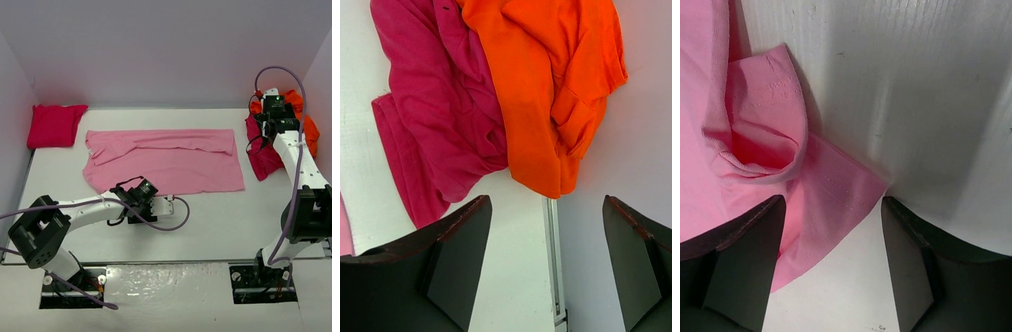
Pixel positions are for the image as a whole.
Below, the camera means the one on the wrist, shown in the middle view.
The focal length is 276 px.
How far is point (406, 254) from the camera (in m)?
0.069
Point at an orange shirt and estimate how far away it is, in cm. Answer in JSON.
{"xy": [541, 81], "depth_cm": 29.9}
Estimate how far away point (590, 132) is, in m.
0.327
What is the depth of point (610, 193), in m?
0.386
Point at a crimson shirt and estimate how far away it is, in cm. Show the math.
Location: (429, 101)
Opposite edges: (375, 118), (493, 84)
Span in the image = sqrt((493 - 375)^2 + (118 - 84)^2) = 123 px
True span ≈ 12.6 cm
Distance = focal length * true span / span in the image = 276 * 12.6 / 123 = 28.3 cm
